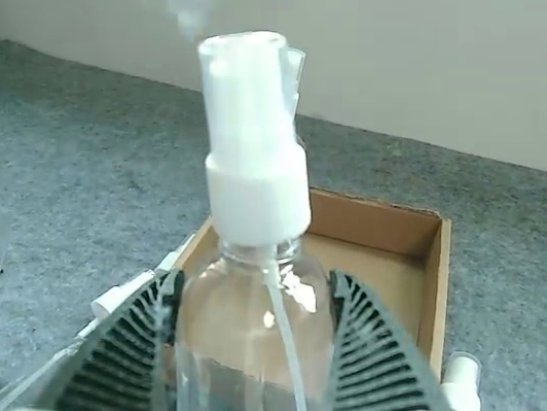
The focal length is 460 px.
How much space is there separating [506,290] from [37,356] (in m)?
0.30

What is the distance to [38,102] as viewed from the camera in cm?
52.9

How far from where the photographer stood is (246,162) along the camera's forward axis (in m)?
0.10

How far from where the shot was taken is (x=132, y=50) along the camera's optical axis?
0.57 meters

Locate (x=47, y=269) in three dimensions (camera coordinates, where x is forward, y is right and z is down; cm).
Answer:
(32.7, -15.8, 4.5)

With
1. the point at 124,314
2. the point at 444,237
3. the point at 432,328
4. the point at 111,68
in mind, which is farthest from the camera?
the point at 111,68

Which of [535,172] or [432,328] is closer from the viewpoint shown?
[432,328]

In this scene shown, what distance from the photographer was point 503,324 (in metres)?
0.30

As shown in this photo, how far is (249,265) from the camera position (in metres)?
0.11

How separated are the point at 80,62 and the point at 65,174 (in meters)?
0.27

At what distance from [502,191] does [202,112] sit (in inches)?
12.33

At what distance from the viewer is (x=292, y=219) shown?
10.9 cm

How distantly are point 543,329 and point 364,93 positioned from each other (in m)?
0.27

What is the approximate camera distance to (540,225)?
0.37 m

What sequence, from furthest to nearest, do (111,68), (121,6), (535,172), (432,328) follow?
(111,68) > (121,6) > (535,172) > (432,328)

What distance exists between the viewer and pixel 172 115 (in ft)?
1.66

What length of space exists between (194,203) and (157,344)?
0.966 ft

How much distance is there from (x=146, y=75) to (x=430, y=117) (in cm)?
35.1

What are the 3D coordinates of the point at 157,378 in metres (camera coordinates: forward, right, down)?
(0.090, -0.022, 0.033)

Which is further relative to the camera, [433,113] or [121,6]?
[121,6]

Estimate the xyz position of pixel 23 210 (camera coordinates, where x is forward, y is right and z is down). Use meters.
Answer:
(0.379, -0.204, 0.004)

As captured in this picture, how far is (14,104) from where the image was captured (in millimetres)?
523

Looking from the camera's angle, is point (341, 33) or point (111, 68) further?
point (111, 68)
